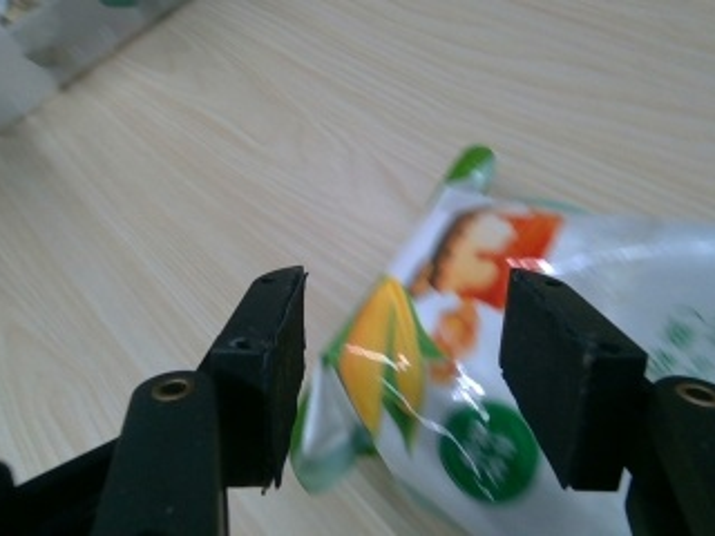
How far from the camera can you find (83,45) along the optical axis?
13.11 inches

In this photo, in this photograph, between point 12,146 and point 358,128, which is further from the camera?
point 12,146

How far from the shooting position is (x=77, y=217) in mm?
275

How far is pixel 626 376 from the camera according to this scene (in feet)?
0.23

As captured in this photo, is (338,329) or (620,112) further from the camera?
(620,112)

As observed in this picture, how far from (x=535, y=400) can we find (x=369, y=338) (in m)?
0.06

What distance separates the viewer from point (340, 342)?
147mm

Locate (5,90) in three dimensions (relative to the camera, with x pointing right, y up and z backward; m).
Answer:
(-0.229, 0.116, -0.313)

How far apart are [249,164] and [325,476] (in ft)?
0.58

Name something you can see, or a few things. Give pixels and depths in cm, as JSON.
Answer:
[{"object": "snack packet", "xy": [707, 313], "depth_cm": 12.5}]

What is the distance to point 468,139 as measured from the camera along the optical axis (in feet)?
0.80

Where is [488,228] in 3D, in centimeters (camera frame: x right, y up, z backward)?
(3.9, 1.2, -14.6)

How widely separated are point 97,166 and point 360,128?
0.17 metres

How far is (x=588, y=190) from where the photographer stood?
0.701 ft

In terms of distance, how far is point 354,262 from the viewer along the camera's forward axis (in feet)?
0.73

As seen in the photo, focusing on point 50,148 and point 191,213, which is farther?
point 50,148

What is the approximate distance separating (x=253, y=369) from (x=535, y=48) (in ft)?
0.86

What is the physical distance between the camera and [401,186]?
23.7cm
